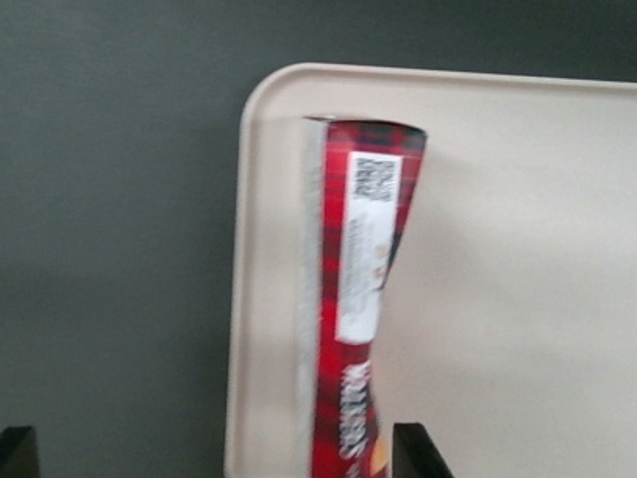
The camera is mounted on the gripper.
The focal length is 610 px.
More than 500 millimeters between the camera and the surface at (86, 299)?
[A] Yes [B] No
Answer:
[B] No
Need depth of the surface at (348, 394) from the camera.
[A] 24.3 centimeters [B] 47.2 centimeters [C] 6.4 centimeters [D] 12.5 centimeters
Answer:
[A] 24.3 centimeters
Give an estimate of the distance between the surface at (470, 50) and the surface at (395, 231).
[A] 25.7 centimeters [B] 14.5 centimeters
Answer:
[B] 14.5 centimeters
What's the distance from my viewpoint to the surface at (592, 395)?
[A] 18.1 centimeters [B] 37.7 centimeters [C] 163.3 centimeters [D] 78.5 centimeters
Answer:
[B] 37.7 centimeters
